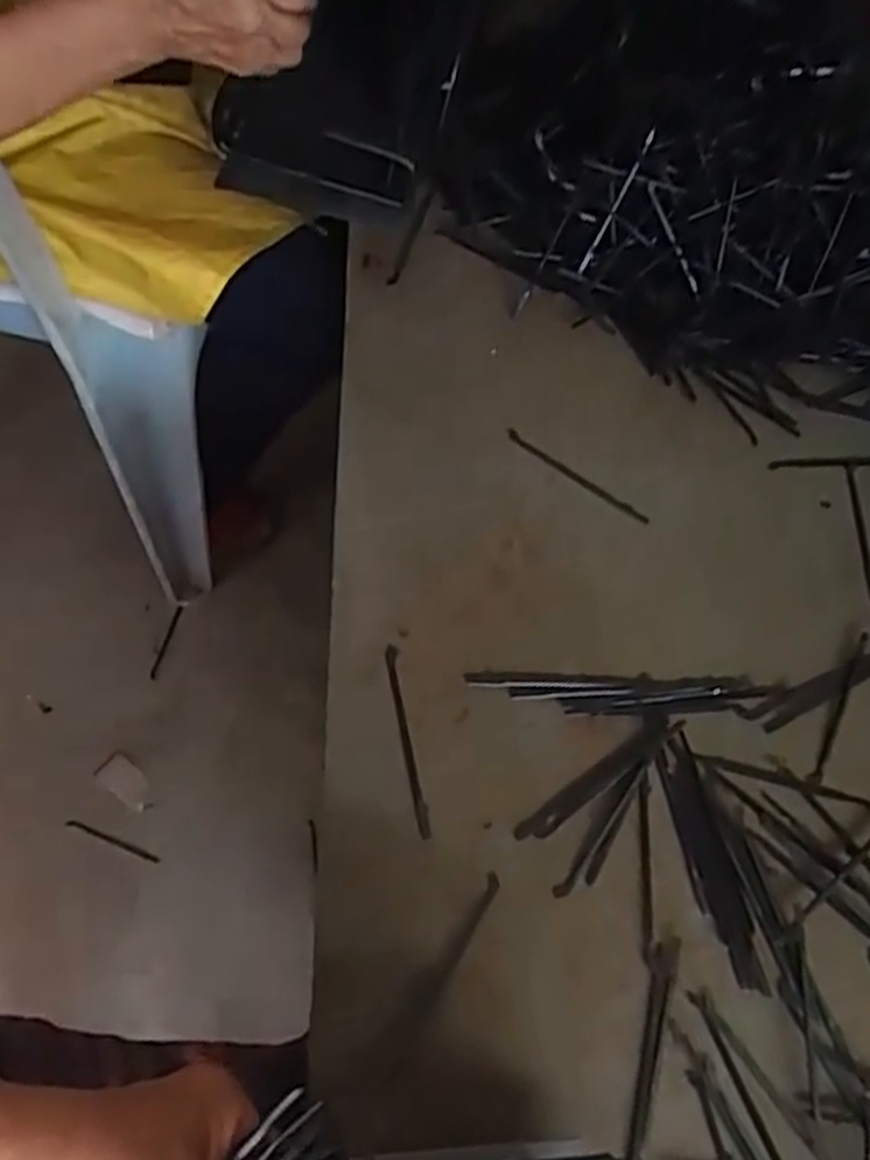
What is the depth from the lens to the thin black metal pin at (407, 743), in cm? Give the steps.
Opposite edges: (388, 644), (427, 840)
True size across the view ≈ 11.1 cm
Size in pixels = √((427 − 388)² + (840 − 644)²) = 200 px
Focal length ≈ 900 px
Distance from the camera = focal length × true size / size in pixels = 900 × 11.1 / 200 = 50.0 cm
